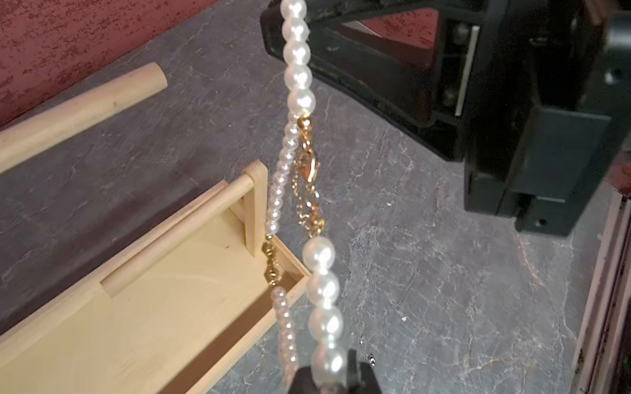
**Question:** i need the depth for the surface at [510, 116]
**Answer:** about 10.5 centimeters

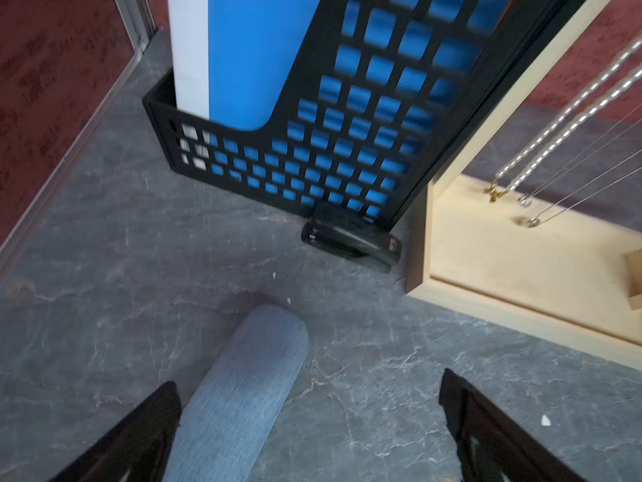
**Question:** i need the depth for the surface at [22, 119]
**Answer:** about 29.0 centimeters

